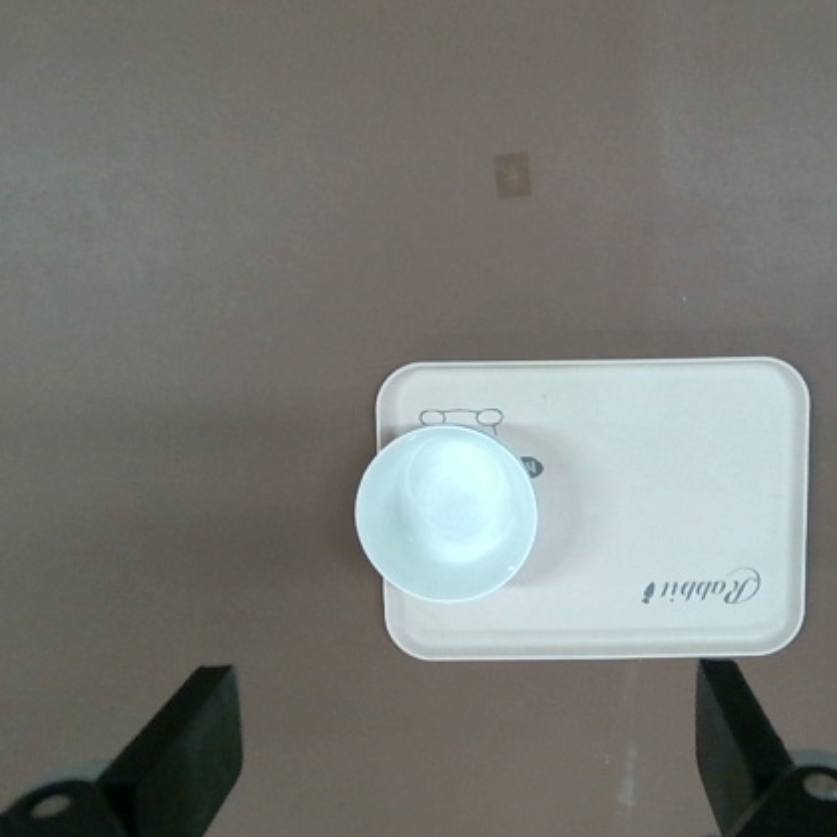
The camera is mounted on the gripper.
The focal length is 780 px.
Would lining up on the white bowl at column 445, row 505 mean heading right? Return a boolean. false
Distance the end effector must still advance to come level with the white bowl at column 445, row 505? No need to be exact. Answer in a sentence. The axial distance from the jaws to the white bowl at column 445, row 505 is 38 cm.
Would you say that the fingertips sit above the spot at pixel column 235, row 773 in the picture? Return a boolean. True.
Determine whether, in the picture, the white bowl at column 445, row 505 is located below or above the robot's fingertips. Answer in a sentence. The white bowl at column 445, row 505 appears above the robot's fingertips in the picture.
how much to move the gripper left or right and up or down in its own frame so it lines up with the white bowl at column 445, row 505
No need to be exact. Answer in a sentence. The alignment correction needed for the white bowl at column 445, row 505 in the end effector's frame is 4 cm left and 6 cm down.
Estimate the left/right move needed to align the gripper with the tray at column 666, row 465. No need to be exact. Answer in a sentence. To be in line with the tray at column 666, row 465, the fingertips should slide 11 cm right.
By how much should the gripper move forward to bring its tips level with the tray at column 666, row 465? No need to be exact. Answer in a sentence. The approach-axis offset between the TCP and the tray at column 666, row 465 is 39 cm.
